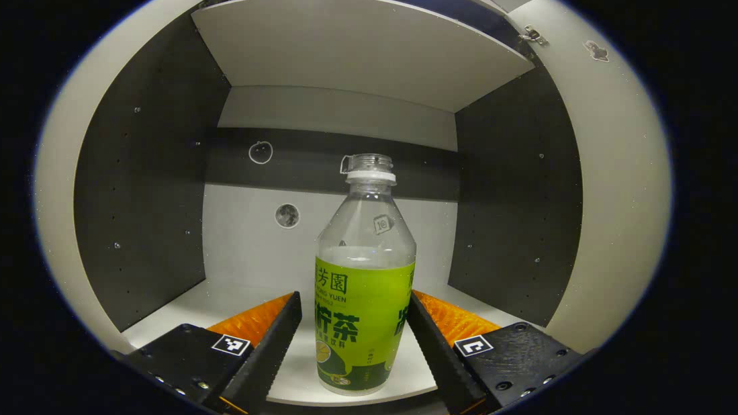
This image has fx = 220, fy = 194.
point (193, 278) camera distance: 0.240 m
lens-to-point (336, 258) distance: 0.102 m
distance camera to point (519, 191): 0.251 m
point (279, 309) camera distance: 0.118 m
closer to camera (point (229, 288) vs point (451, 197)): point (229, 288)
